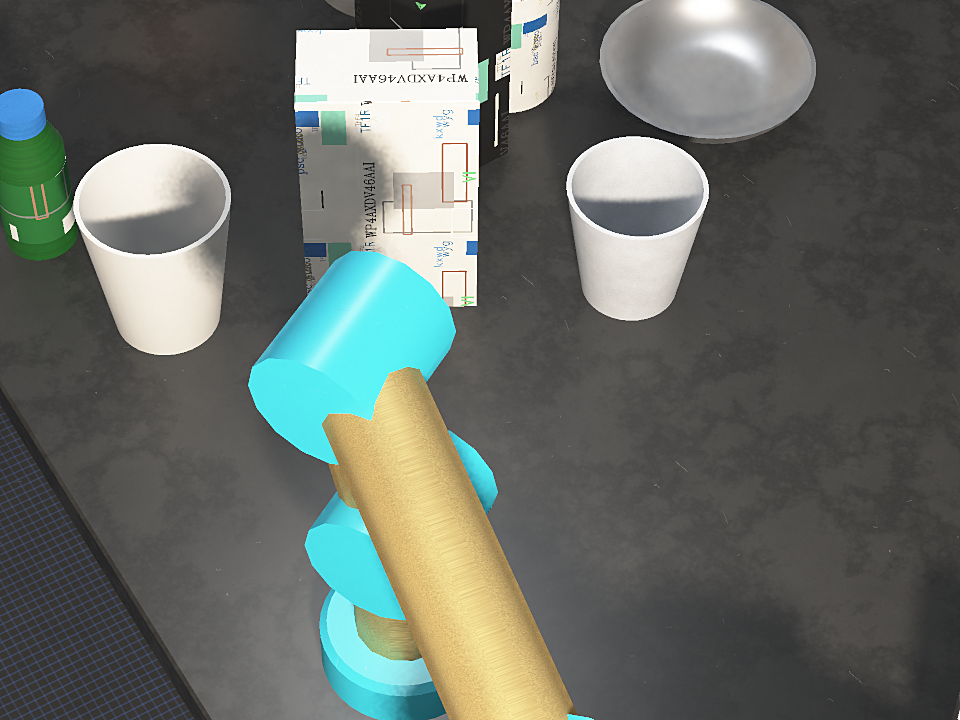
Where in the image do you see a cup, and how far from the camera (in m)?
(158, 220), 1.451 m

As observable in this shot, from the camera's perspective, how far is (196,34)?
5.320 ft

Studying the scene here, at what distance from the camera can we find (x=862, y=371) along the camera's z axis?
1.444 meters

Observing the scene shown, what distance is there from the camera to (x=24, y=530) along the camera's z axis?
7.307 ft

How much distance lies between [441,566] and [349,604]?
23.7 centimetres

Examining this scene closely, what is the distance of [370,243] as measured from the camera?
4.677 feet

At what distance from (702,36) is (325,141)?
0.359 meters

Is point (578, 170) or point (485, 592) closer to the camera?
point (485, 592)

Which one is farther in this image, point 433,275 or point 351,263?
point 433,275

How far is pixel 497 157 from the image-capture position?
155.1 cm

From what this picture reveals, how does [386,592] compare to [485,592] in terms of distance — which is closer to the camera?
[485,592]

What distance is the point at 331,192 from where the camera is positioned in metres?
1.391

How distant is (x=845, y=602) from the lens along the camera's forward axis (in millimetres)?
1339

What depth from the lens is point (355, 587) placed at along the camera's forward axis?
47.68 inches

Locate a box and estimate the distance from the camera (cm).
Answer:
(390, 151), 136.6 cm

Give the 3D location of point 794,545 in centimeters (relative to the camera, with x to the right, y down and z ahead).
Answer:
(17.7, 10.4, 136.3)

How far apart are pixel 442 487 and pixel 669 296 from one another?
412 millimetres

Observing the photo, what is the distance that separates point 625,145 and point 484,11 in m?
0.116

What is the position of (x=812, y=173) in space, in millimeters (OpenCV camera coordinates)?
(212, -119, 1547)
